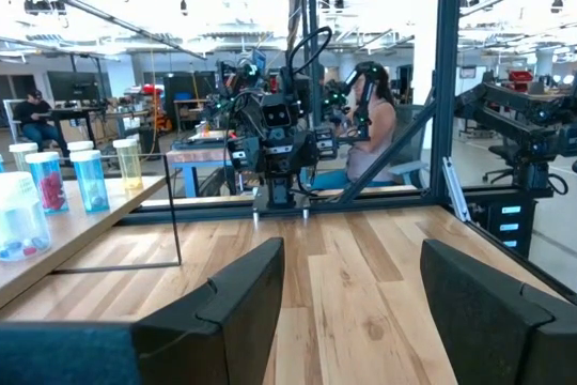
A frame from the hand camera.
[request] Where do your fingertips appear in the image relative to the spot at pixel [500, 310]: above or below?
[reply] above
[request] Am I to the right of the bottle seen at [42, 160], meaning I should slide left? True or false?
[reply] true
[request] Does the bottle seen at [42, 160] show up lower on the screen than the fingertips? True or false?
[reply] false
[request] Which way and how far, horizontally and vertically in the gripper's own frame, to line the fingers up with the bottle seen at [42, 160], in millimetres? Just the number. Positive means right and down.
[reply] -303, 31
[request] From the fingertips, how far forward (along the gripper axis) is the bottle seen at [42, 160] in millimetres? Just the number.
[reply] 243
